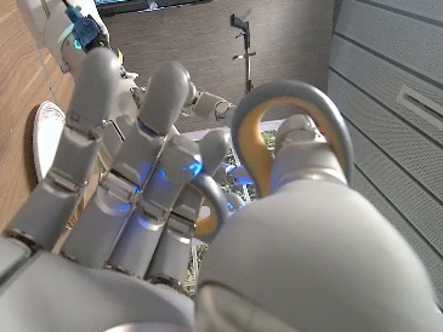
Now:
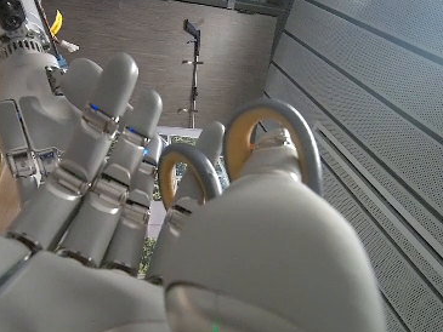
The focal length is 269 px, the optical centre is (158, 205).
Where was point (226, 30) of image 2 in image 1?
[277, 14]
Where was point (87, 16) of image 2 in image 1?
[135, 38]
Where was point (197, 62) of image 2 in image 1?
[249, 54]
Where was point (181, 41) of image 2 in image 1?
[229, 37]
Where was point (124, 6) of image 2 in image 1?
[168, 20]
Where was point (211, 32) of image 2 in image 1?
[261, 19]
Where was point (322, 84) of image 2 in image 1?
[404, 42]
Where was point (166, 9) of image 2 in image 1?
[211, 10]
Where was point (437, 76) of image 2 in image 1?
out of view
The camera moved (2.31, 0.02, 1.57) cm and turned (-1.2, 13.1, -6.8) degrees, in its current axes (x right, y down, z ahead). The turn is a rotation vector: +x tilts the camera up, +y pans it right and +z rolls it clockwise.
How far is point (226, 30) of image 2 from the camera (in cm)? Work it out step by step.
Same point in image 1: (277, 14)
Lens distortion: small, but non-square pixels can throw off triangulation
Depth ≈ 196.6 cm
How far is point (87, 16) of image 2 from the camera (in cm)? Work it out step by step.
Same point in image 1: (135, 38)
Lens distortion: small, but non-square pixels can throw off triangulation
Depth ≈ 177.9 cm
